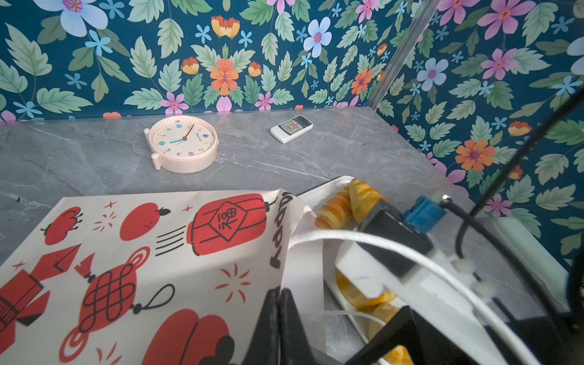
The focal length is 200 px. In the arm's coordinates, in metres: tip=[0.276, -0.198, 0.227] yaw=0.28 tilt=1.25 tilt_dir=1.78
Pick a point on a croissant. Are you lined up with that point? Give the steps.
Croissant: pixel (333, 216)
Where the gripper would land if lowered straight down: (237, 362)
Offset right in the picture ≈ 0.141 m
Offset up in the picture ≈ 0.189 m
Picture right, in the arm's axes = (cos(yaw), sin(yaw)) = (cos(0.28), sin(0.28)) = (0.961, 0.276)
Picture up, in the arm's axes = (-sin(yaw), cos(yaw)) = (-0.276, 0.961)
Move = offset right · picture right + offset up · picture up = 0.141 · (0.961, 0.276) + 0.189 · (-0.276, 0.961) = (0.083, 0.221) m
Goal = tip + move = (0.276, -0.198) + (0.083, 0.221) = (0.359, 0.023) m
Length of the move = √(0.083² + 0.221²) = 0.236 m
Lined up (within 0.02 m)? 0.236 ≥ 0.02, so no
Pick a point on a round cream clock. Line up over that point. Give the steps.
Round cream clock: pixel (183, 141)
Where the gripper would land if lowered straight down: (237, 362)
Offset right in the picture ≈ -0.151 m
Offset up in the picture ≈ 0.310 m
Picture right, in the arm's axes = (cos(yaw), sin(yaw)) = (cos(0.28), sin(0.28)) = (0.961, 0.276)
Picture up, in the arm's axes = (-sin(yaw), cos(yaw)) = (-0.276, 0.961)
Move = offset right · picture right + offset up · picture up = -0.151 · (0.961, 0.276) + 0.310 · (-0.276, 0.961) = (-0.231, 0.256) m
Goal = tip + move = (0.276, -0.198) + (-0.231, 0.256) = (0.045, 0.058) m
Length of the move = √((-0.231)² + 0.256²) = 0.345 m
Lined up before the move (within 0.02 m)? 0.345 ≥ 0.02, so no
